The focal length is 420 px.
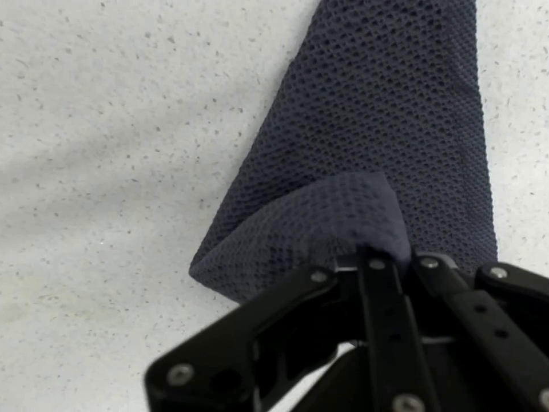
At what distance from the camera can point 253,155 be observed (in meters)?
0.244

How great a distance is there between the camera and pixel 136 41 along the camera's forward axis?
0.754 ft

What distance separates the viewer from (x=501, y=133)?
0.248 meters

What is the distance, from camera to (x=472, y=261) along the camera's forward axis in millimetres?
271

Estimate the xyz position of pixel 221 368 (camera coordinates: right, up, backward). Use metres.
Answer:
(-0.011, -0.033, -0.087)

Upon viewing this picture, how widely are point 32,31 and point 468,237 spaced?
28.0 centimetres

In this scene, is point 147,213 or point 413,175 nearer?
point 413,175

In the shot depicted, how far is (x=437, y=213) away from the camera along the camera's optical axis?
25.7 centimetres

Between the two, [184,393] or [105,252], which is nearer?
[184,393]

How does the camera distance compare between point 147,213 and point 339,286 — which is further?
point 147,213

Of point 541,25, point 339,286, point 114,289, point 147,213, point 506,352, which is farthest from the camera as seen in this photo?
point 114,289

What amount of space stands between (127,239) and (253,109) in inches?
4.90

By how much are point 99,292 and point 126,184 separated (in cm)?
9.1

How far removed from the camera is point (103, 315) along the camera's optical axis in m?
0.319

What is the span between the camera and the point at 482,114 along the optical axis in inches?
9.27

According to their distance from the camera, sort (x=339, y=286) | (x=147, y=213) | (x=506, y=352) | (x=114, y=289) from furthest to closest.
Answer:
1. (x=114, y=289)
2. (x=147, y=213)
3. (x=339, y=286)
4. (x=506, y=352)

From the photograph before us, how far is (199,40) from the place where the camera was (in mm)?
229

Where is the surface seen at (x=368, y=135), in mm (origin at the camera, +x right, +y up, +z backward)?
(54, 41, -238)

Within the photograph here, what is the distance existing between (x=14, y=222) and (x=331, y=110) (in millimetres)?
217

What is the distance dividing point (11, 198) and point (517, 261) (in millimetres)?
345

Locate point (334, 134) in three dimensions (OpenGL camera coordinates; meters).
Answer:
(0.034, 0.041, -0.237)

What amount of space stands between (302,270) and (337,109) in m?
0.132

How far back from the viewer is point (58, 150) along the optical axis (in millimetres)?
260
